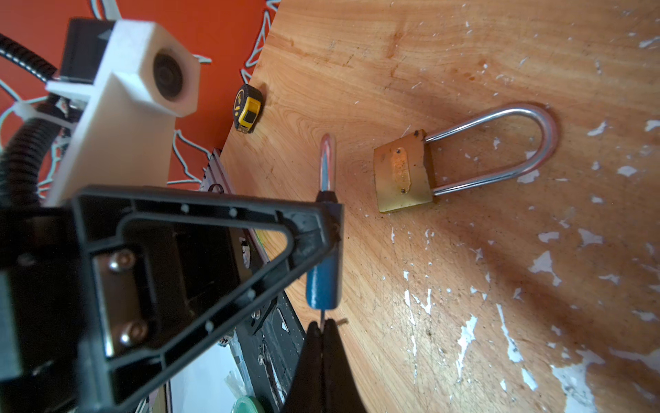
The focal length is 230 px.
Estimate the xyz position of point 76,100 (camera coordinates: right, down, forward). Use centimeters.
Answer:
(-10.8, -4.1, 10.1)

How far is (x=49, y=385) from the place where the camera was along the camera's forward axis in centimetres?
6.3

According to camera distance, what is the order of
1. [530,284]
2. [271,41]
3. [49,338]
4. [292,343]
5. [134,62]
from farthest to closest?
[271,41]
[292,343]
[530,284]
[134,62]
[49,338]

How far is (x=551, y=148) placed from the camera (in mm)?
134

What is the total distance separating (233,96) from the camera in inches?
20.86

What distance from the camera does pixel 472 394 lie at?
144mm

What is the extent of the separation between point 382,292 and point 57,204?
7.92 inches

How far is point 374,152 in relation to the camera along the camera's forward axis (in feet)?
0.694

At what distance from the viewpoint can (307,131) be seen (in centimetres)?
30.9

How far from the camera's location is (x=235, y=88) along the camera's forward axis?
1.715 feet

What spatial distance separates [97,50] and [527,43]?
0.802 feet

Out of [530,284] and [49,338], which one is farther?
[530,284]

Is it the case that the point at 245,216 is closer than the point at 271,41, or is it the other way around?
the point at 245,216

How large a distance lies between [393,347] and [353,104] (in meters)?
0.224

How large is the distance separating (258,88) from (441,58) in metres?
0.339

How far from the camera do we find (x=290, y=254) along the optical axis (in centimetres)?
7.6

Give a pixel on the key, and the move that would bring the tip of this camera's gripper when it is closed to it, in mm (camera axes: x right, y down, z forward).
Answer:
[322,317], offset (1, -7, -4)

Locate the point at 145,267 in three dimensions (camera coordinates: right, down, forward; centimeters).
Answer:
(-5.9, 2.1, 7.7)
